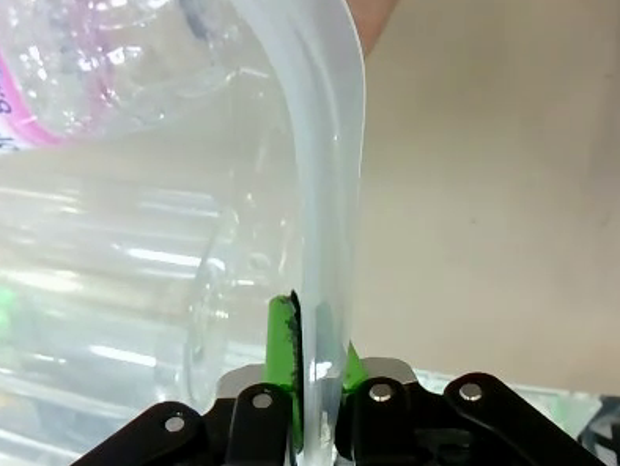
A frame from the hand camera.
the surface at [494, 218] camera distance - 346 millimeters
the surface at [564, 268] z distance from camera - 362 millimeters
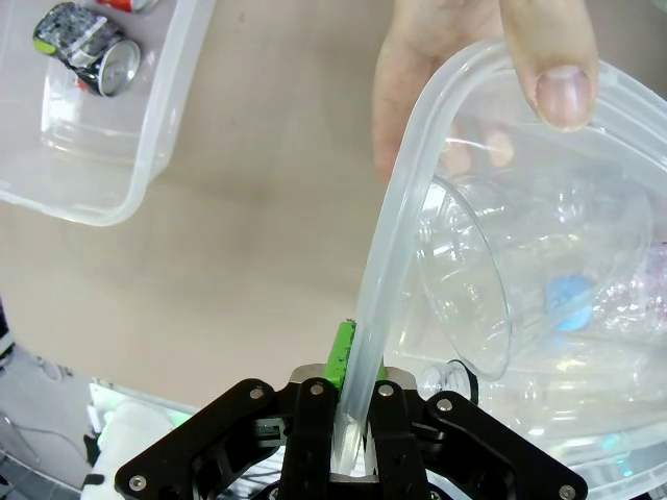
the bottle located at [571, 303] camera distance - 258 millimeters
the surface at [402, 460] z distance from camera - 80 millimeters
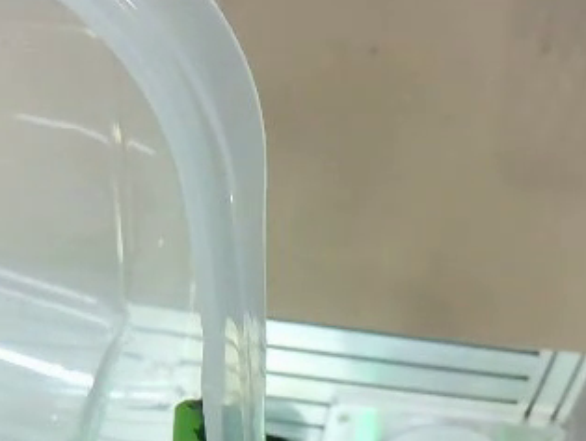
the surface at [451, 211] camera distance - 356 millimeters
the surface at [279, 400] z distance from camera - 616 millimeters
